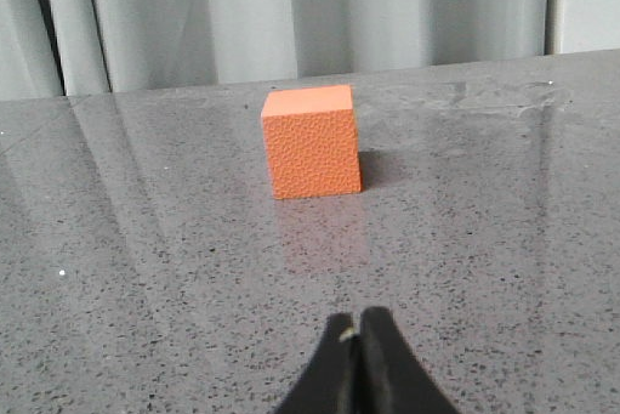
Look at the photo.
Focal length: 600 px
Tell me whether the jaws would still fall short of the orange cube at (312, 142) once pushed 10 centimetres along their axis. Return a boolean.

True

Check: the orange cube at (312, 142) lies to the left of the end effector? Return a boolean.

True

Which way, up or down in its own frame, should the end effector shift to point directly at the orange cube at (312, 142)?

Down

